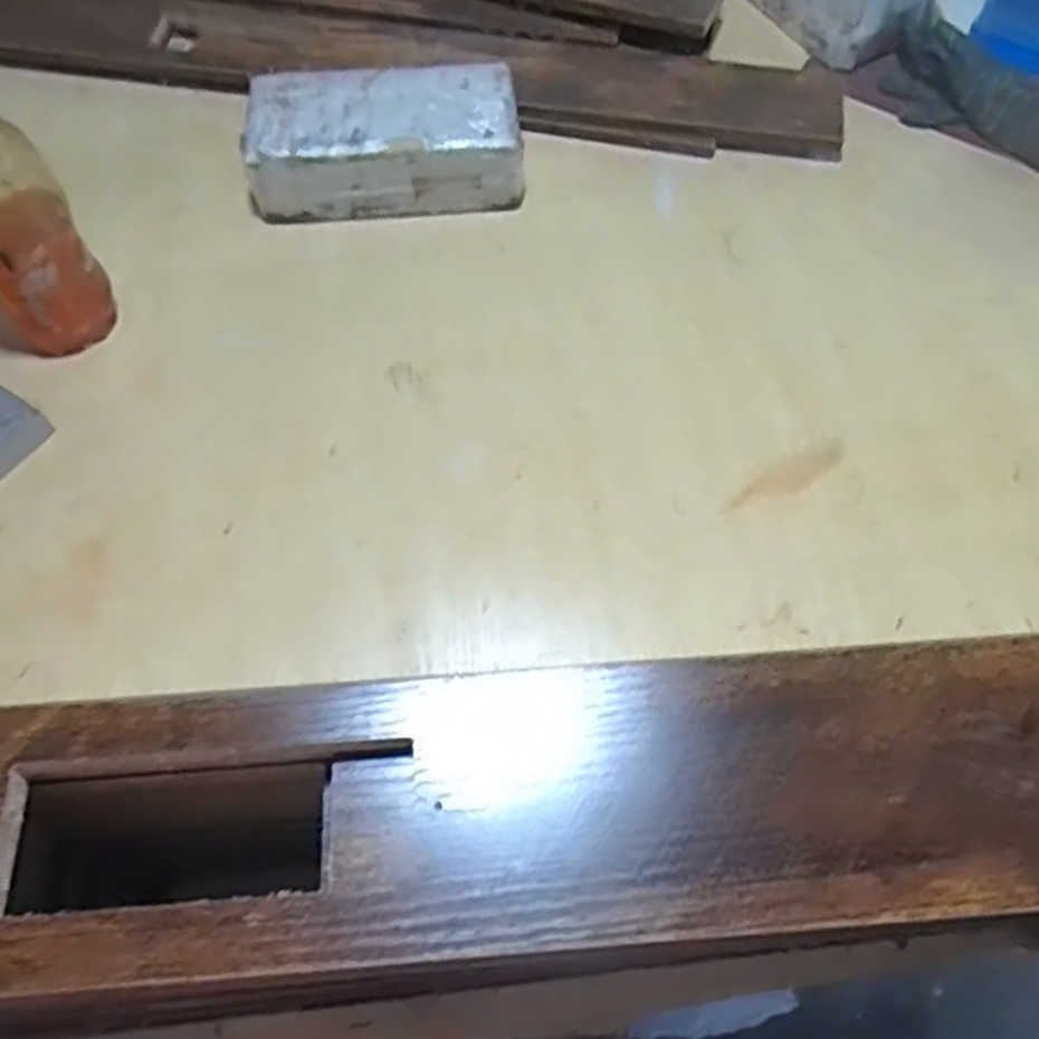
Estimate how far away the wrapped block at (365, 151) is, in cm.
68.0
